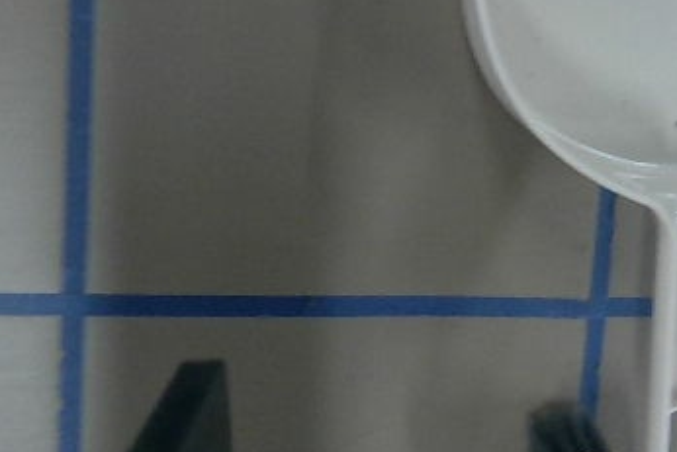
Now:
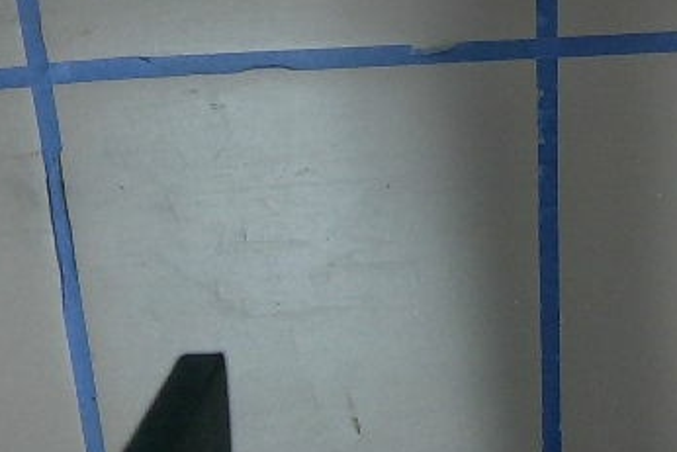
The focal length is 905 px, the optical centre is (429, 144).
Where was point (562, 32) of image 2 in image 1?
[91, 289]
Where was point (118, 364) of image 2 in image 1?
out of view
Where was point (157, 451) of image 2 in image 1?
on the gripper
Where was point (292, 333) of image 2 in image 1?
out of view
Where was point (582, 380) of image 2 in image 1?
out of view
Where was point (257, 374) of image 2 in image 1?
out of view
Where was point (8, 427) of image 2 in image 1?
out of view
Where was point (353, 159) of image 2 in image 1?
out of view
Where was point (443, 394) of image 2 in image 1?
out of view
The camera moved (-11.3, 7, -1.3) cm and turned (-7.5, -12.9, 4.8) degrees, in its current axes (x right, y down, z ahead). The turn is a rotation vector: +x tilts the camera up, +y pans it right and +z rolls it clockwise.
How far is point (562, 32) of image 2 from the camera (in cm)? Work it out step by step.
Same point in image 1: (91, 289)
Lens distortion: small
With the camera's turn undone = (91, 289) rotated by (7.5, 12.9, -4.8) degrees = (319, 182)
Shift in x = 319 - 562 = -243 px
Pixels from centre = 319 - 429 = -110 px
Depth = (focal length * move right - pixels from centre * move ahead) / shift = (905 * (-11.3) - (-110) * (-1.3)) / (-243) = (-10226.5 - 143) / (-243) = -10369.5 / (-243) = 42.7 cm
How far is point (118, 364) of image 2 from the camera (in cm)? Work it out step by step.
Same point in image 1: out of view, so can't triangulate
Depth by eye ≈ 45.2 cm
